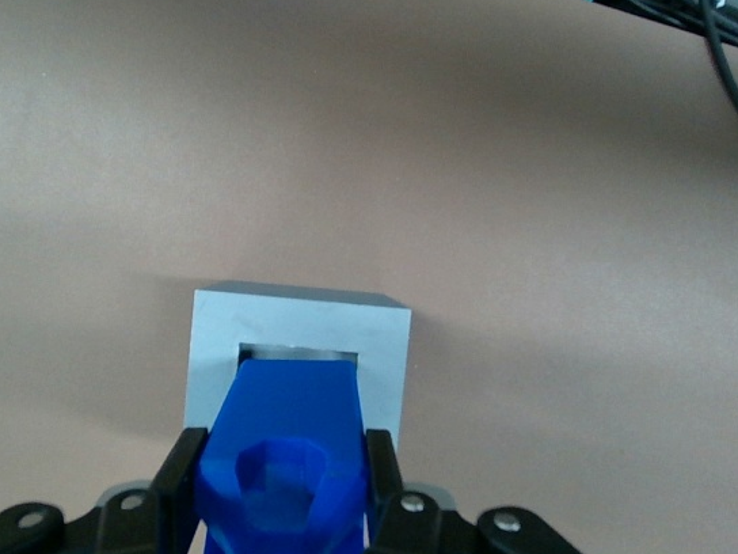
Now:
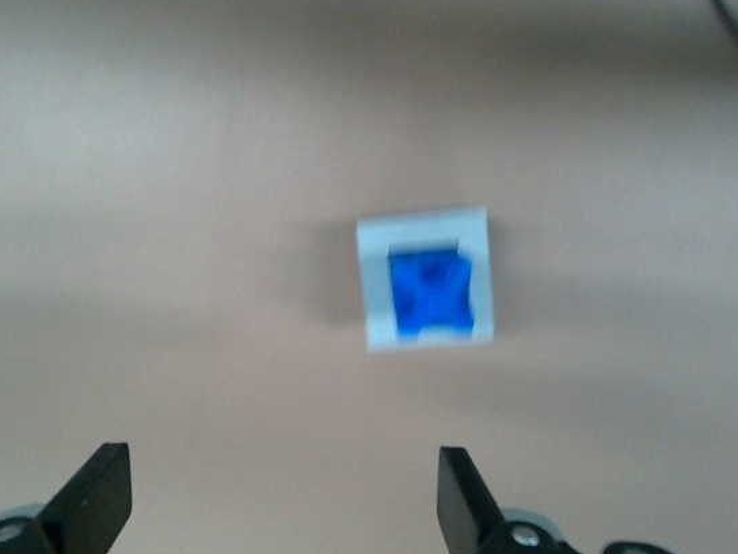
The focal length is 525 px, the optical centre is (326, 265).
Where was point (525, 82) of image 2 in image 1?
[468, 125]
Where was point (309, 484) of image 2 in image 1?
out of view
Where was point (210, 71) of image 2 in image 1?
[7, 34]
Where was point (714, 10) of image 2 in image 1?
[715, 73]
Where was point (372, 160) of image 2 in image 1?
[237, 205]
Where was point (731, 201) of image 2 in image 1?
[720, 328]
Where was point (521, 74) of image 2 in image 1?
[464, 113]
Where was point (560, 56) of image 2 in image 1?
[518, 98]
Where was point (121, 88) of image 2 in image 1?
out of view
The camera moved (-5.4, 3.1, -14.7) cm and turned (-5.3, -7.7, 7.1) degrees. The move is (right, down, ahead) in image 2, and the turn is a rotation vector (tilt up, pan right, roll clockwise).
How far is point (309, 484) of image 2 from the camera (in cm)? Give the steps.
In image 1: out of view, so can't triangulate
Depth by eye ≈ 47.7 cm
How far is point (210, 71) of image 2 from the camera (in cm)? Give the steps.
In image 1: (7, 34)
Lens distortion: small
Without the rotation = (7, 34) rotated by (5.3, 7.7, -7.1) degrees = (59, 30)
Shift in x = 59 - 210 = -151 px
Pixels from centre = 59 - 326 = -267 px
Depth = (focal length * move right - pixels from centre * move ahead) / shift = (525 * (-5.4) - (-267) * (-14.7)) / (-151) = (-2835 - 3924.9) / (-151) = -6759.9 / (-151) = 44.8 cm
